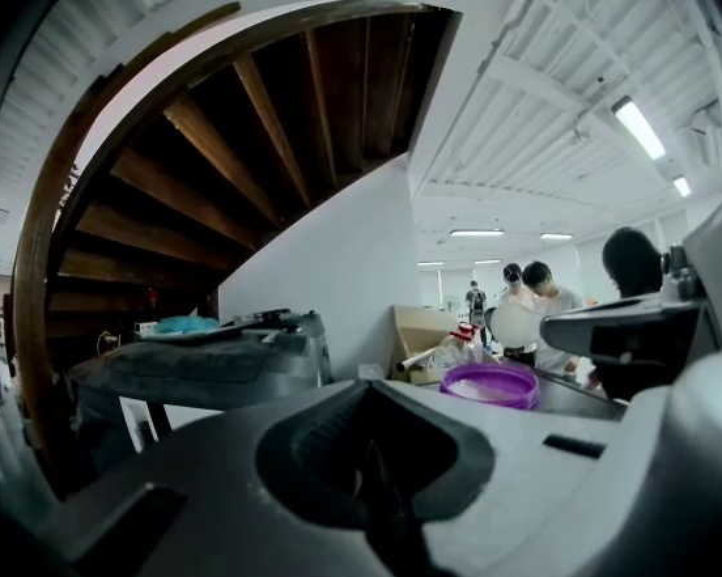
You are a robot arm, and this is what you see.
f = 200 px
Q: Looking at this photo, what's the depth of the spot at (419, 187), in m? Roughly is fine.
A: It's roughly 2.00 m from the lens.
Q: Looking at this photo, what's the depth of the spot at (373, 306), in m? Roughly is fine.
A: It's roughly 1.57 m from the lens.
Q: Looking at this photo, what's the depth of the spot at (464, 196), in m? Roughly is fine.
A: It's roughly 2.27 m from the lens.
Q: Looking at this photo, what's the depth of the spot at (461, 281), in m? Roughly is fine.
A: It's roughly 5.37 m from the lens.
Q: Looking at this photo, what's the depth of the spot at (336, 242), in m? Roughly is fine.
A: It's roughly 1.55 m from the lens.
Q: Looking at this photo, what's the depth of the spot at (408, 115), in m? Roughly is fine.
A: It's roughly 1.21 m from the lens.
